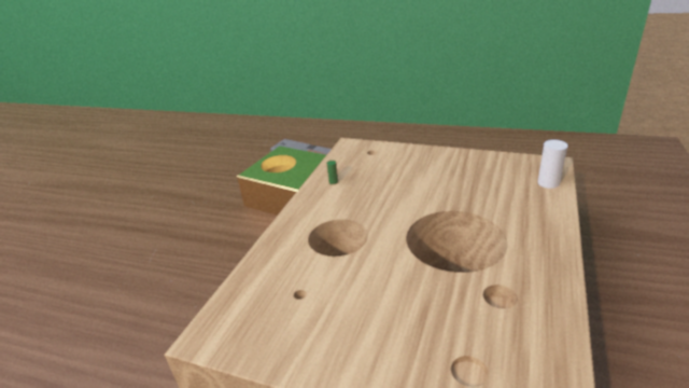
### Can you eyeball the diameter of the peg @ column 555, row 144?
1.2 cm.

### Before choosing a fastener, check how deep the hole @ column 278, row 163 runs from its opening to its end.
0.9 cm.

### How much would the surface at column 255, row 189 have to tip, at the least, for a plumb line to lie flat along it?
0°.

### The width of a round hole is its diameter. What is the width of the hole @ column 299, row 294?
0.6 cm.

